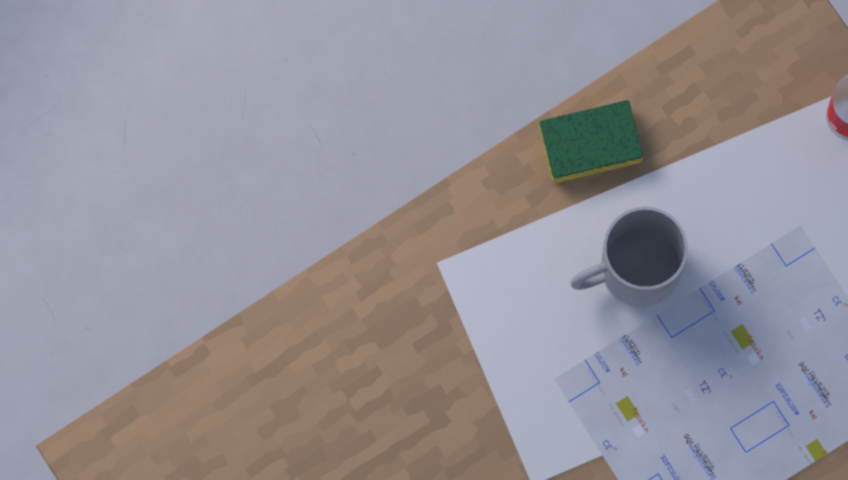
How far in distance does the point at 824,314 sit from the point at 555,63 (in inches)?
32.98

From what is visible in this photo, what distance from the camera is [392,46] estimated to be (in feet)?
12.39

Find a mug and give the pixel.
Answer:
(639, 258)

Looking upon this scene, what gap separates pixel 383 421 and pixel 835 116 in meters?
0.55

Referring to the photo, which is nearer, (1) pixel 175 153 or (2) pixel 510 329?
(2) pixel 510 329

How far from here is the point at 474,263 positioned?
3.04 m

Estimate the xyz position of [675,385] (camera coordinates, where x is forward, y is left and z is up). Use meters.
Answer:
(3.012, -0.254, -0.147)

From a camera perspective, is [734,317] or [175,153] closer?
[734,317]

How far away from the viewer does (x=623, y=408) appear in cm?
301.0

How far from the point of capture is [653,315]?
3026 mm

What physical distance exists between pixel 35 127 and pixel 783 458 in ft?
3.98

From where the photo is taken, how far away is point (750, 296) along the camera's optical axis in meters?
3.03

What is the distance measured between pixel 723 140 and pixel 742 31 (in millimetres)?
117

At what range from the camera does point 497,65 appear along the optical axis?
376.7 cm

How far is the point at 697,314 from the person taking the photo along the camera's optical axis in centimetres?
302.4

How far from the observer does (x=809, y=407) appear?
300.3cm

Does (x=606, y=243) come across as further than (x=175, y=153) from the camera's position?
No

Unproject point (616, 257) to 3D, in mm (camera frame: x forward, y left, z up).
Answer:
(3034, -196, -18)
